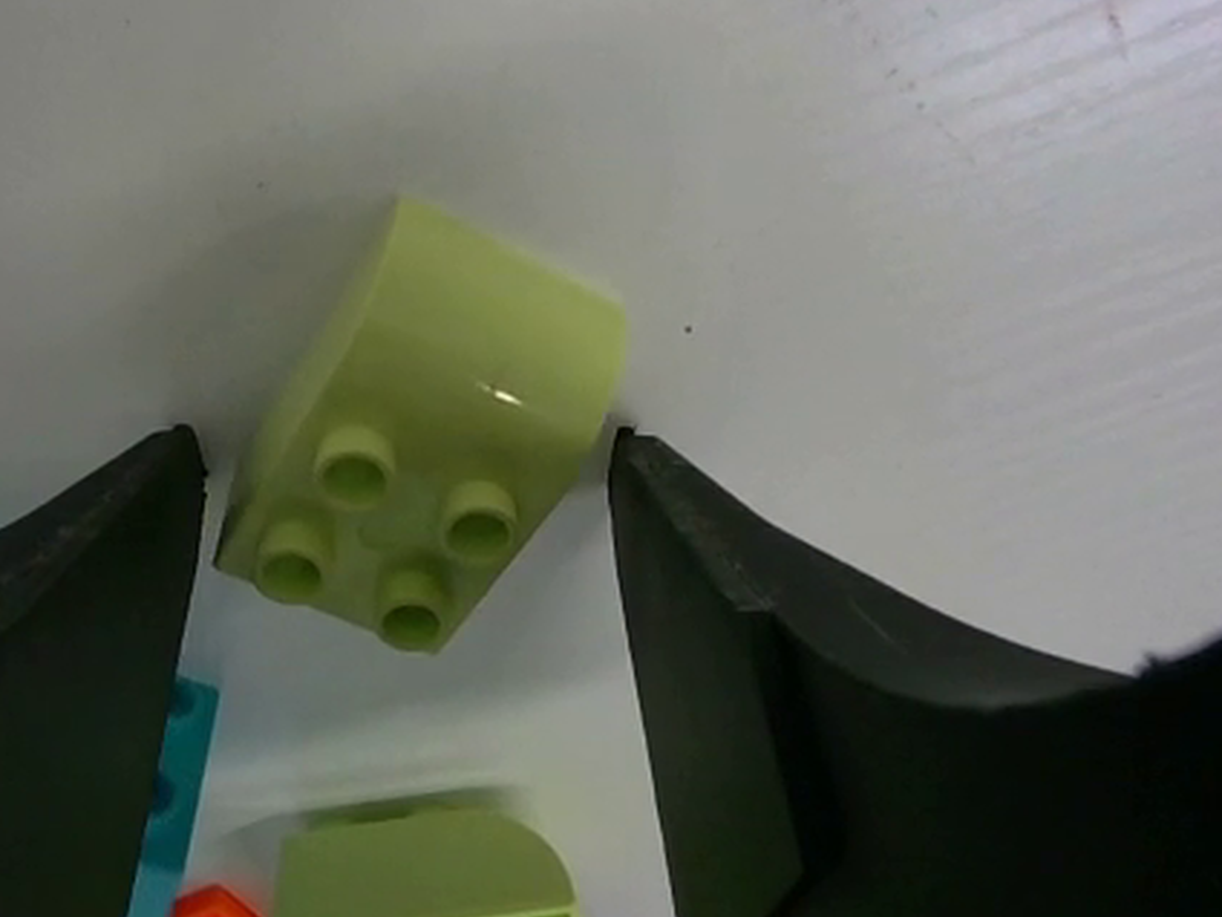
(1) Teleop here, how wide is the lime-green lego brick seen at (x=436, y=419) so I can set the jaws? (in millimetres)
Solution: 34 millimetres
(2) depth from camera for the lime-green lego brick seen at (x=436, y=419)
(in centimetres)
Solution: 13.0 centimetres
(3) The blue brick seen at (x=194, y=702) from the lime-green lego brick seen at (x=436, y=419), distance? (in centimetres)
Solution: 7.1 centimetres
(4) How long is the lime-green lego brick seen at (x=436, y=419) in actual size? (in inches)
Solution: 2.0 inches
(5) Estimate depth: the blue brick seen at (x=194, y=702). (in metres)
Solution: 0.170 metres
